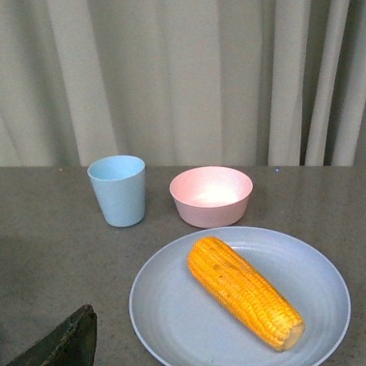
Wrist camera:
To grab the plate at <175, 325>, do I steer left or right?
Left.
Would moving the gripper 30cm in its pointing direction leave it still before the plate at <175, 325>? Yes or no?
No.
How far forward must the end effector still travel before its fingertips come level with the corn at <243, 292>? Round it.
About 0.21m.
